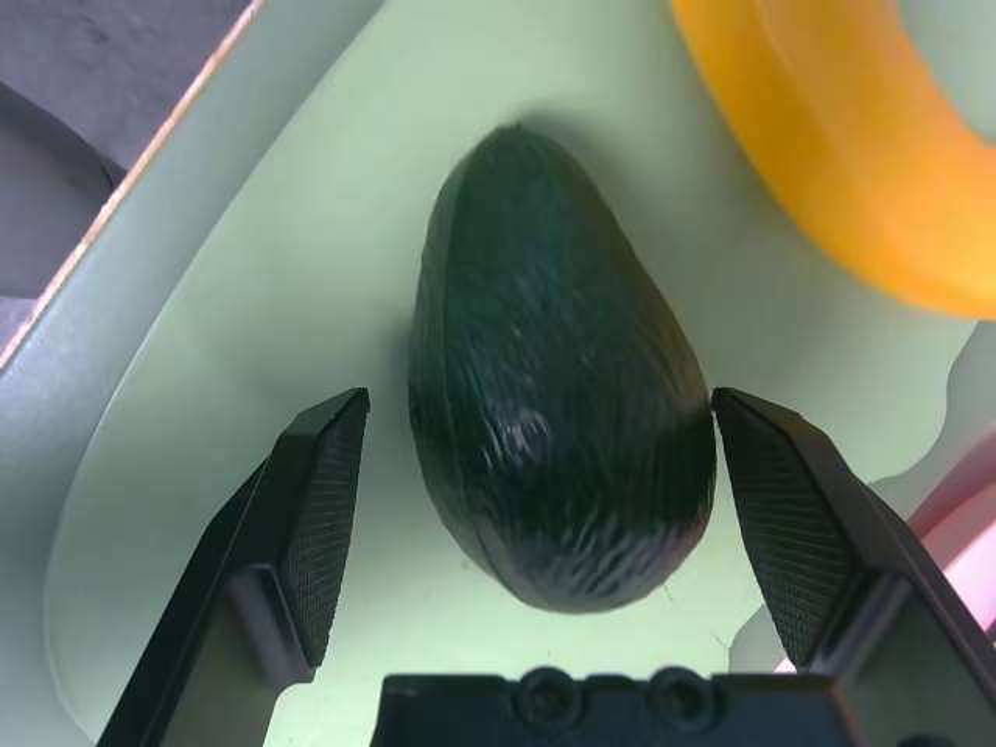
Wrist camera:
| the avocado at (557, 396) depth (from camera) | 0.104m |
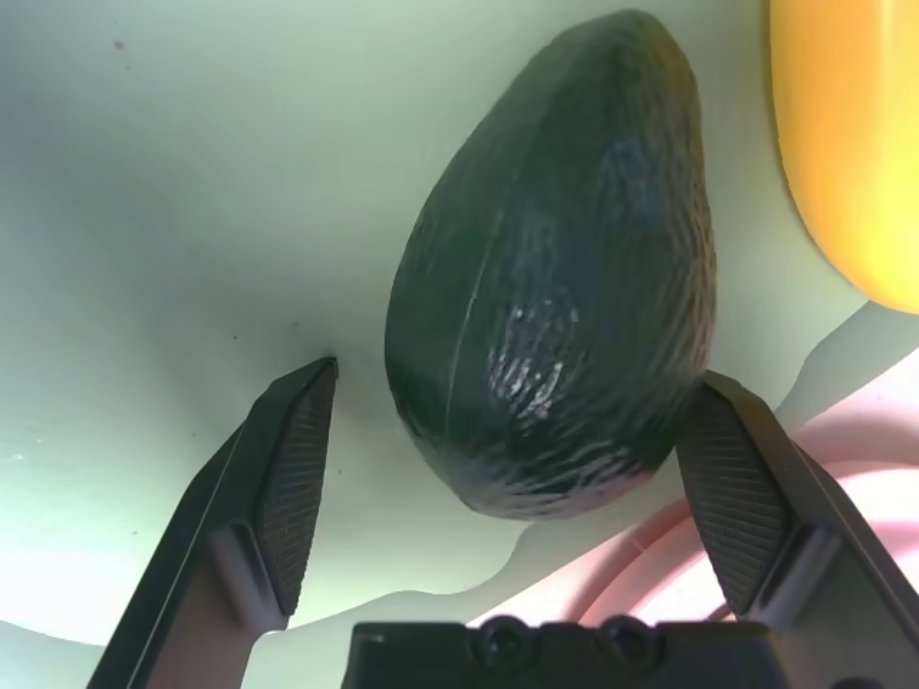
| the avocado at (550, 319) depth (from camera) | 0.088m |
